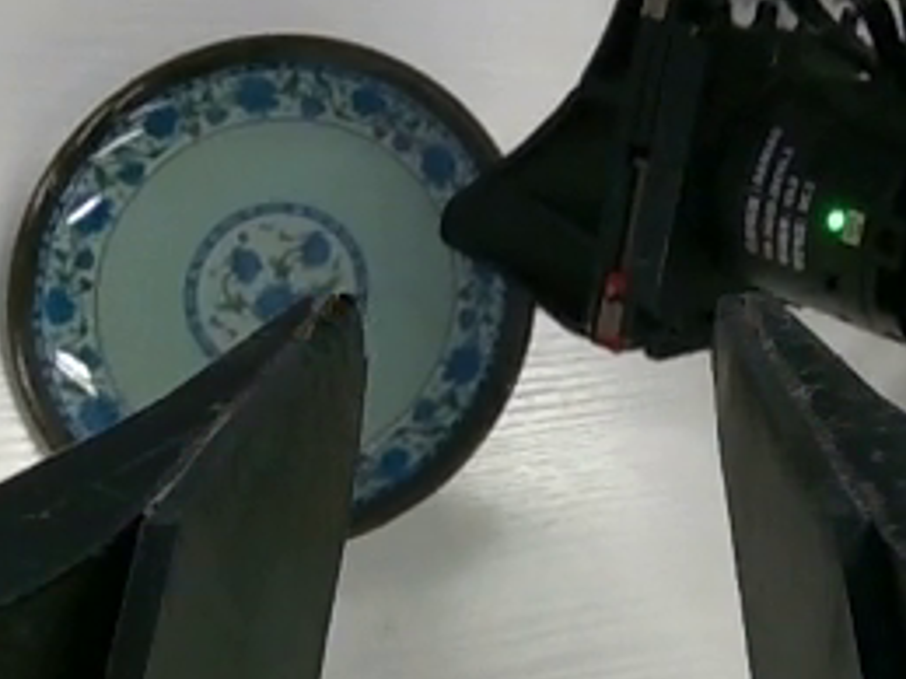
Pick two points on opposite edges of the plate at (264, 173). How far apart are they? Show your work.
Real size ≈ 15.1 cm
Edges: (33, 197), (524, 335)
Size in the image = √((524 − 33)² + (335 − 197)²) = 510 px
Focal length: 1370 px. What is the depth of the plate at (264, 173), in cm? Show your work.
Depth = focal length × real size ÷ size in the image = 1370 × 15.1 ÷ 510 = 40.6 cm
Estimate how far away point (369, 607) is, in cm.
39.5
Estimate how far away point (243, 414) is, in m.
0.104
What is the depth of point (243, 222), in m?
0.417
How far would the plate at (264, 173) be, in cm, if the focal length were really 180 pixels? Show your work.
Depth = focal length × real size ÷ size in the image = 180 × 15.1 ÷ 510 = 5.3 cm
